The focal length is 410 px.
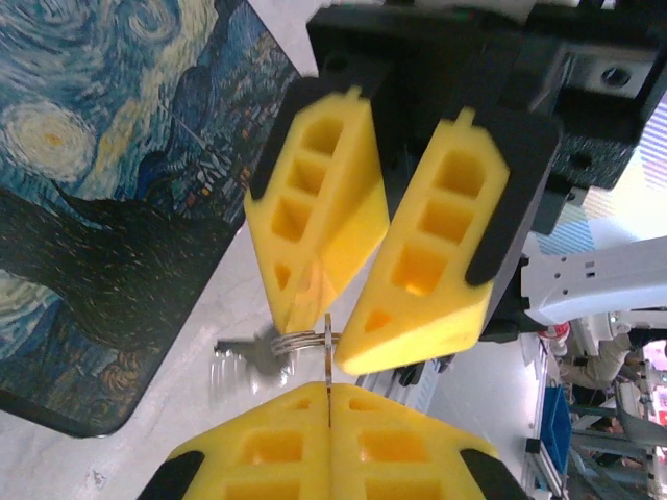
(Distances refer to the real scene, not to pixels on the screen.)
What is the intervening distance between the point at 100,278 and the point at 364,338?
0.407 ft

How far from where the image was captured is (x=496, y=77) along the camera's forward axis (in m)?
0.093

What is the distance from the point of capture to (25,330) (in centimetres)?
14.3

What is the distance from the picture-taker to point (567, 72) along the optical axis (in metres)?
0.105

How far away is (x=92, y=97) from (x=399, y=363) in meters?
0.165

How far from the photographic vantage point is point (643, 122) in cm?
10.6

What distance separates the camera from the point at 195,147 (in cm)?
20.7

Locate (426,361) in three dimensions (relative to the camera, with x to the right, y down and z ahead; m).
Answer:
(0.132, 0.147, 0.541)

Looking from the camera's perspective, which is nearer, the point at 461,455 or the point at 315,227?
the point at 461,455

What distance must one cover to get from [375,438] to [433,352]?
37mm

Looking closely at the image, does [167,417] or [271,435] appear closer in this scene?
[271,435]

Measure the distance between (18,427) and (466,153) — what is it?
247mm

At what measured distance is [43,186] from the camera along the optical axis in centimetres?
15.3

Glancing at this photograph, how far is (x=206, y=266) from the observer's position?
0.669 feet

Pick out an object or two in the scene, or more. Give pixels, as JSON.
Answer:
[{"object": "small pale silvery key", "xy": [242, 359]}]

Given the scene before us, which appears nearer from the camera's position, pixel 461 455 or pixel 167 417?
pixel 461 455

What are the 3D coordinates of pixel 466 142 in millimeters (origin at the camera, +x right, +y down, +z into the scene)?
(31, -25, 92)

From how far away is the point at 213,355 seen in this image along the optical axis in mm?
298
